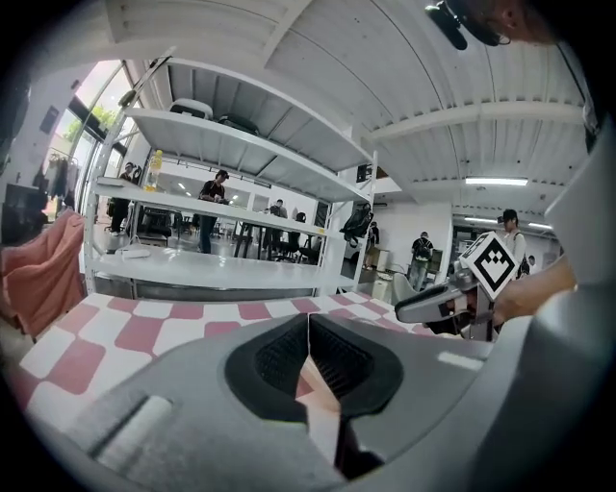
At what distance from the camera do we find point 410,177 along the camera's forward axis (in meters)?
3.275

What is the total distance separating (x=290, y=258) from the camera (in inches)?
135.50

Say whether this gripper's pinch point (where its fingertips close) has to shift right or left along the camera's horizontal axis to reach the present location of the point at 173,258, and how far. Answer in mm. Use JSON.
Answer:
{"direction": "left", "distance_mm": 979}

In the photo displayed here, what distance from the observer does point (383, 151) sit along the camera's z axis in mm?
2502

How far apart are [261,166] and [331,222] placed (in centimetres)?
117.2

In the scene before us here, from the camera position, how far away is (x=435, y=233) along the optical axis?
384.9 cm

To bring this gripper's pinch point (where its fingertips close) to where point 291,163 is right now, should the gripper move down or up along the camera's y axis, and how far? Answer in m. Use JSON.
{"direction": "up", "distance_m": 0.648}

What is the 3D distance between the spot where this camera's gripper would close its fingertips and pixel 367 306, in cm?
41.5

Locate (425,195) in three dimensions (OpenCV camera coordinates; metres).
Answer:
(3.777, -1.576, 3.763)

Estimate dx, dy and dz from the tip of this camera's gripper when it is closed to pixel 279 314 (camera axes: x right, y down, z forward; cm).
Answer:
(-7.4, 11.2, 20.8)

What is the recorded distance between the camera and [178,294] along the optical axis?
3.117ft

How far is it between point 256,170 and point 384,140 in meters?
2.617

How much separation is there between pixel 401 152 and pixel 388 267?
153.50 inches

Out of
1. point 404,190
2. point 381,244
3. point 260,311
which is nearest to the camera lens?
point 260,311

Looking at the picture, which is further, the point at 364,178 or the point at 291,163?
the point at 364,178

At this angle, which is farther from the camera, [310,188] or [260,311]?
[310,188]

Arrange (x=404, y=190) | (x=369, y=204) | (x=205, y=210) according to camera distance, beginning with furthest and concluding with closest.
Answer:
(x=404, y=190) → (x=369, y=204) → (x=205, y=210)

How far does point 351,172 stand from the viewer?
1.945m

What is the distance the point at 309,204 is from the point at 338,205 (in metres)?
3.024

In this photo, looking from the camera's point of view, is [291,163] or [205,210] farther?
[291,163]

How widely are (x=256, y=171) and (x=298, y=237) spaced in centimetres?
208.7

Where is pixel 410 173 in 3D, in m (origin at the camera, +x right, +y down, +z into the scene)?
(2.672, -1.861, 3.094)

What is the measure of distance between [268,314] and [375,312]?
322 mm

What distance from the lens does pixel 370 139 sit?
7.047 feet

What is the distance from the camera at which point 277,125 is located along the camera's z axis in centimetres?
109.3

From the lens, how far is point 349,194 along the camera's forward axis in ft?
4.627

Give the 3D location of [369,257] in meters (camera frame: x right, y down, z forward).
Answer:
(2.402, 0.492, 5.427)
